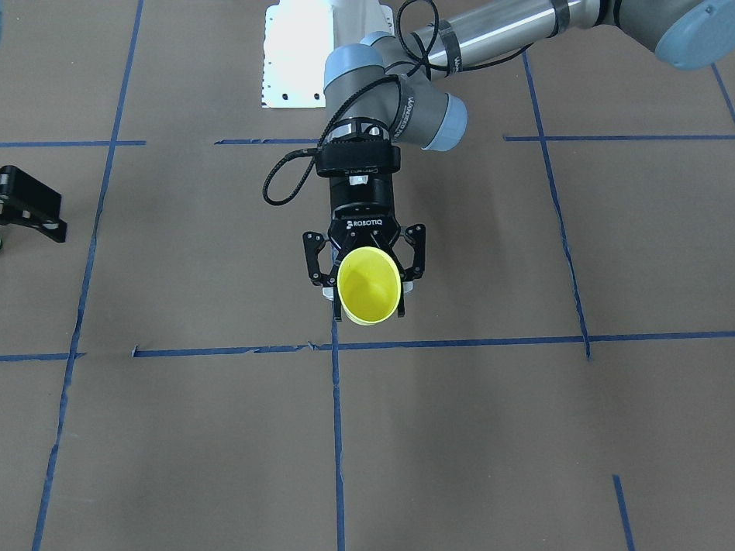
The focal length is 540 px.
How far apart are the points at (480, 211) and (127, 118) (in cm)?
67.4
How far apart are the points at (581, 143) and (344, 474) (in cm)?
74.1
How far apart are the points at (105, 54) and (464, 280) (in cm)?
83.5
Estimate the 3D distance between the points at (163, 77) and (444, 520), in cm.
93.2
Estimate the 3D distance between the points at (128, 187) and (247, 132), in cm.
23.5
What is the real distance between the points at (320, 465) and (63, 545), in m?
0.349
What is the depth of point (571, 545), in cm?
73.1
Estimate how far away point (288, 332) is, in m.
0.840
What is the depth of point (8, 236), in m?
0.882
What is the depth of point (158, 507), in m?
0.731
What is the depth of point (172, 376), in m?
0.808
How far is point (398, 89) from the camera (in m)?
0.653
